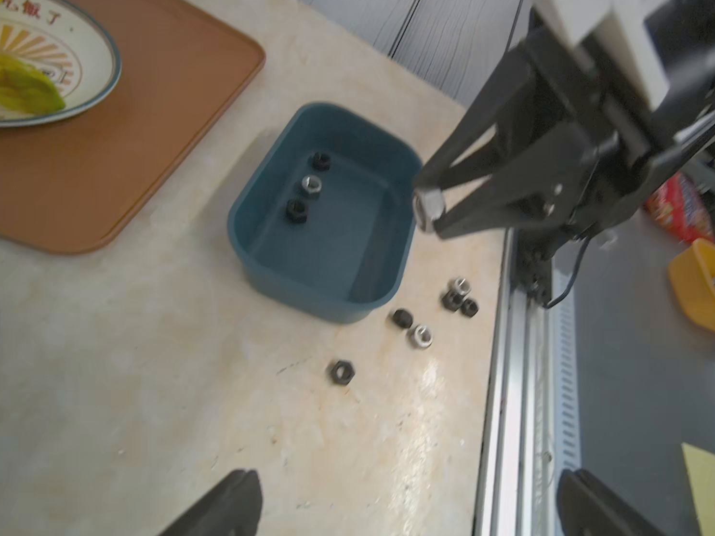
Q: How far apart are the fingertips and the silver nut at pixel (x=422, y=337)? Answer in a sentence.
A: It measures 11.0 inches.
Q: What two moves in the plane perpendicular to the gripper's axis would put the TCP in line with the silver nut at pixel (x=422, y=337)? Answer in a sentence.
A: It's 1.1 inches right and 4.7 inches down in the gripper's frame.
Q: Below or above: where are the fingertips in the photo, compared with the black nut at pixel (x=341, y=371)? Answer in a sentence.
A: The fingertips appear below the black nut at pixel (x=341, y=371) in the photo.
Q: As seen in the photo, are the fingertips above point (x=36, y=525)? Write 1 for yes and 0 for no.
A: 1.
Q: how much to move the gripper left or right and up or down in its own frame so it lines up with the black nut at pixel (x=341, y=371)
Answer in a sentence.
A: To center the black nut at pixel (x=341, y=371) on the tool axis, the gripper moves 2.2 inches left and 4.7 inches down.
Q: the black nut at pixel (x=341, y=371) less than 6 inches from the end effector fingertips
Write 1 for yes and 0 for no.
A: 0
